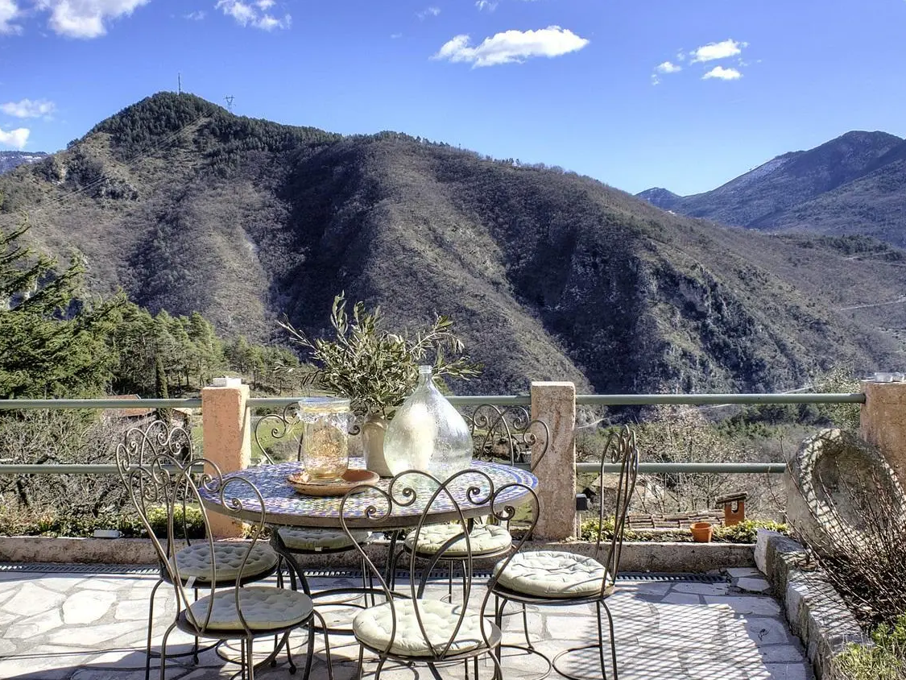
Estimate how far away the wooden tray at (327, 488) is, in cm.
289.8
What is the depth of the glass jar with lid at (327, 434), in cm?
298.6
